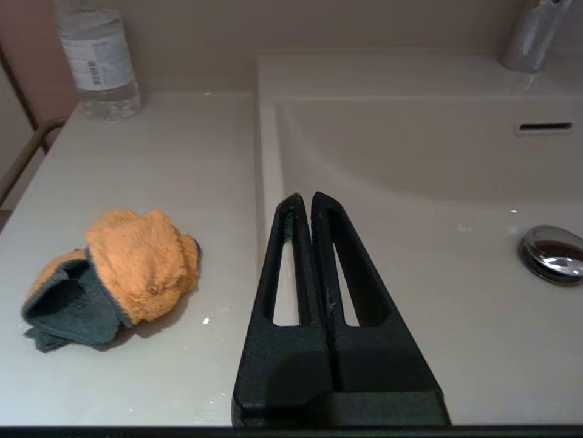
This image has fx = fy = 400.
Question: Starting at the towel @ [109, 286] in the picture, would you move down or up to reach the sink basin @ [464, 151]?
A) up
B) down
Answer: A

Question: Along the camera's axes, how far is it from the chrome drain plug @ [556, 254] to the towel @ [109, 286] in each of left/right, up/down and forward/back?
A) right: 38.1 cm, down: 0.8 cm, back: 15.2 cm
B) left: 38.1 cm, down: 0.8 cm, back: 15.2 cm
Answer: B

Question: Against the sink basin @ [464, 151], is the towel @ [109, 286] positioned right or left in this shot?
A) right
B) left
Answer: B

